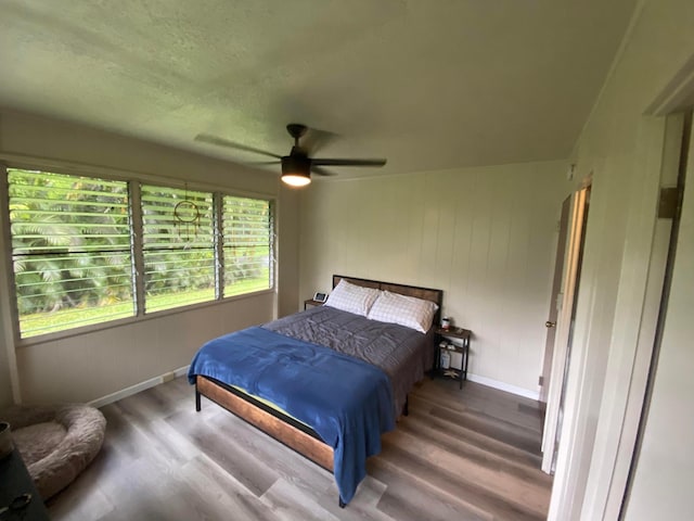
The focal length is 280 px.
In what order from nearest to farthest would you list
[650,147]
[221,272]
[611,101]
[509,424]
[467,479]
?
[650,147] → [611,101] → [467,479] → [509,424] → [221,272]

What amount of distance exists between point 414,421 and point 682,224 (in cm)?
231

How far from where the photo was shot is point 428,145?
7.79 feet

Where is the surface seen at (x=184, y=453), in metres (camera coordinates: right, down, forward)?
(-1.17, 1.39, 2.01)

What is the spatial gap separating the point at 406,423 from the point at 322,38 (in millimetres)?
2700

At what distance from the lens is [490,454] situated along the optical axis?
6.86 feet

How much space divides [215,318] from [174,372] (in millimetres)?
683

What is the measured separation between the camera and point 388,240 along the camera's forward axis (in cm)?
357

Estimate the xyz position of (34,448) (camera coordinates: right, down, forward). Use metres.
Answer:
(-2.08, 1.25, 1.85)

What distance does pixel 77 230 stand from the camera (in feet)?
7.46

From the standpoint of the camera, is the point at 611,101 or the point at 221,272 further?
the point at 221,272

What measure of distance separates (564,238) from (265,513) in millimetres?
2930

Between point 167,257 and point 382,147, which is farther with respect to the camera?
point 167,257

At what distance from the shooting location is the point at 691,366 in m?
0.63

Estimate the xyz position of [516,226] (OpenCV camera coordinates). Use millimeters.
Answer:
(1712, -345, 2807)

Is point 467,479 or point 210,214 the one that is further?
point 210,214

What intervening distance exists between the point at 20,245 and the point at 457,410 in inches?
149

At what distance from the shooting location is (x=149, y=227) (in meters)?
2.71

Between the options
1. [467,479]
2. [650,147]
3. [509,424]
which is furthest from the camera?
[509,424]

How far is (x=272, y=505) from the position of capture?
1665 millimetres

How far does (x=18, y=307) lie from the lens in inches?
82.0

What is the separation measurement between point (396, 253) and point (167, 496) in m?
2.94

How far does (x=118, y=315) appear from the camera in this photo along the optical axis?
2.57m
